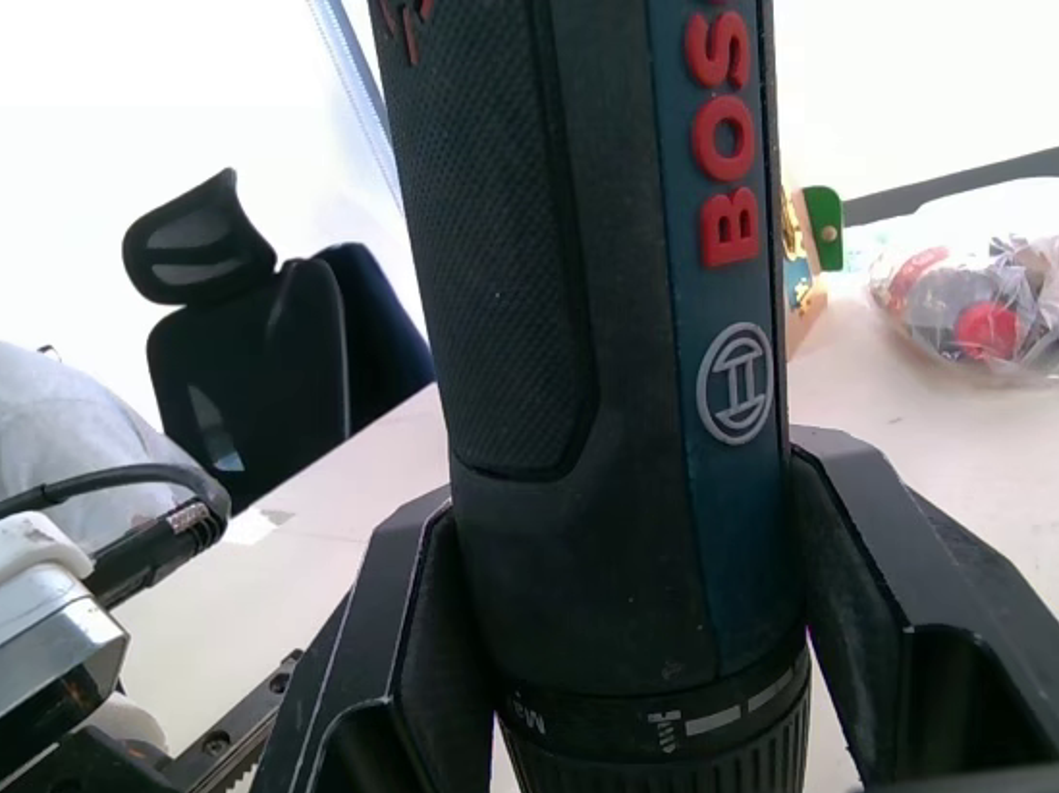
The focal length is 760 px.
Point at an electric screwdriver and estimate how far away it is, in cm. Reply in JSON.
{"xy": [589, 172], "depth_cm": 5.9}
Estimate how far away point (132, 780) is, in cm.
13.8
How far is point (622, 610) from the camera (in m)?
0.071
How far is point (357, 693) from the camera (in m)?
0.060
